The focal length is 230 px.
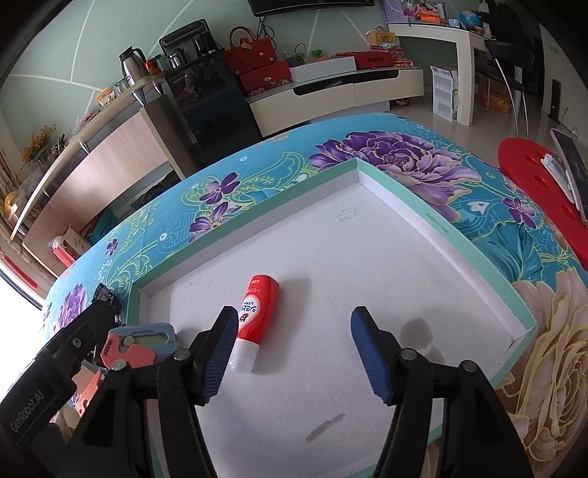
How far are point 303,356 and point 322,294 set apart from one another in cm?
4.9

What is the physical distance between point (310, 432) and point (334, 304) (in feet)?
0.311

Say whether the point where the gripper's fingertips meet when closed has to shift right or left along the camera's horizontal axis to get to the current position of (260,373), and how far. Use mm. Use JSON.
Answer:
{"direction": "left", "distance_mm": 25}

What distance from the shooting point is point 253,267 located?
8.17 inches

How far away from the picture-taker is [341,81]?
3.425 feet

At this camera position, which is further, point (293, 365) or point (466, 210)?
point (466, 210)

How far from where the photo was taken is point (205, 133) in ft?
3.331

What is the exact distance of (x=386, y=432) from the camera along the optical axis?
0.317 feet

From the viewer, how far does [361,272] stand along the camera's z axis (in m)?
0.171

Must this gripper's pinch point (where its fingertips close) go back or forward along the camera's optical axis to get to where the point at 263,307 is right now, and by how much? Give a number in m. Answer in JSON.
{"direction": "forward", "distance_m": 0.027}

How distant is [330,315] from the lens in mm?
157

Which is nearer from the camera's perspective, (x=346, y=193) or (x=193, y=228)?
(x=346, y=193)

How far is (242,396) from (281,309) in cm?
7.5

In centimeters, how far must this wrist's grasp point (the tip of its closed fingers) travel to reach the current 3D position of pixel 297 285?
5.3

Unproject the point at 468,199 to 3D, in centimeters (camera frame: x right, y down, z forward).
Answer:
(18.0, -5.5, 17.5)

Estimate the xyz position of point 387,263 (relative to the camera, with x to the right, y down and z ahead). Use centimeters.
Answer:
(7.5, 0.9, 16.8)

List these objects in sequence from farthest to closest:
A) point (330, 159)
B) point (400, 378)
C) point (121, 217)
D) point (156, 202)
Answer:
1. point (121, 217)
2. point (156, 202)
3. point (330, 159)
4. point (400, 378)

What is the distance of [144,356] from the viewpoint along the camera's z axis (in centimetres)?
14.1

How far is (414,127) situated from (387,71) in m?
1.316

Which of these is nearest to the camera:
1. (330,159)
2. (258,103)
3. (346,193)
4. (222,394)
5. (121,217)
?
(222,394)

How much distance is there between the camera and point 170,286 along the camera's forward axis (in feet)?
0.739

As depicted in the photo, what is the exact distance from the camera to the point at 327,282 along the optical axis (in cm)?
17.5

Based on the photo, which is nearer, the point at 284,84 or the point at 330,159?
the point at 330,159

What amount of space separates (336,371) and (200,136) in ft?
4.084

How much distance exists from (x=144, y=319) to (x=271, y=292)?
6.14 inches

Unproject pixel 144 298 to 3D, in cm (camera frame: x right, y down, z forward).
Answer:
(-17.1, 5.3, 21.6)

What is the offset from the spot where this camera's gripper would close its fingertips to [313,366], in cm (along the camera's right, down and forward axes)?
(1.3, 4.0, 0.9)
